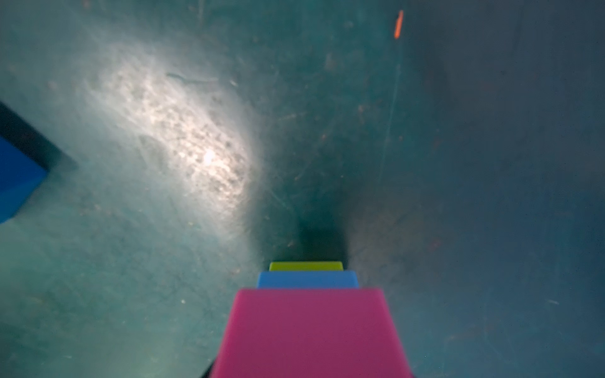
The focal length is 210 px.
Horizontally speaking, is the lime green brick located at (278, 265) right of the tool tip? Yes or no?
No
